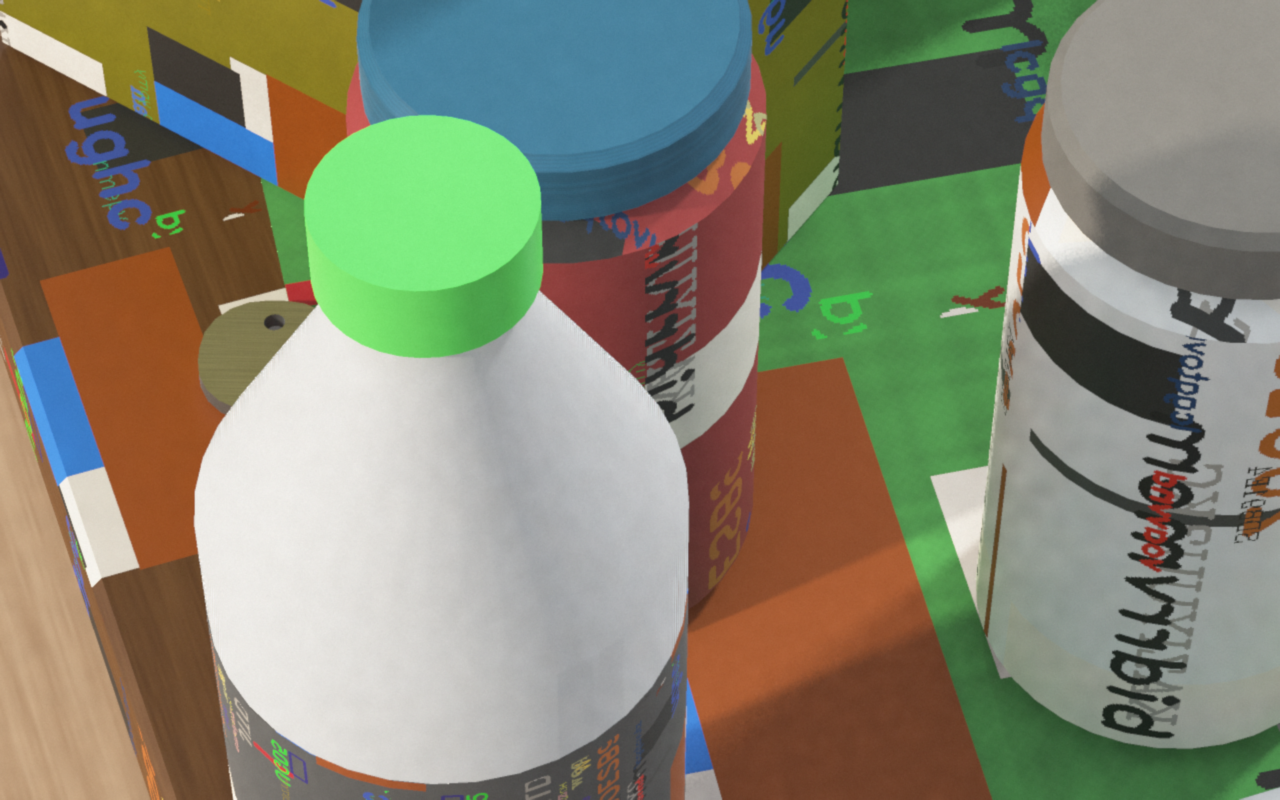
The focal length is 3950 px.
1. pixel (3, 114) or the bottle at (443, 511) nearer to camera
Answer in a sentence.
In the depth comparison of pixel (3, 114) and the bottle at (443, 511), the closer one is the bottle at (443, 511).
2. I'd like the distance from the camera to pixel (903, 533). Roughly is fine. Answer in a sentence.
The camera's distance to pixel (903, 533) comes out to 72 centimeters.
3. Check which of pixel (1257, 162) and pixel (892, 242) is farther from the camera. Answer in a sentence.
In terms of distance to the camera, between pixel (1257, 162) and pixel (892, 242) the larger belongs to pixel (892, 242).
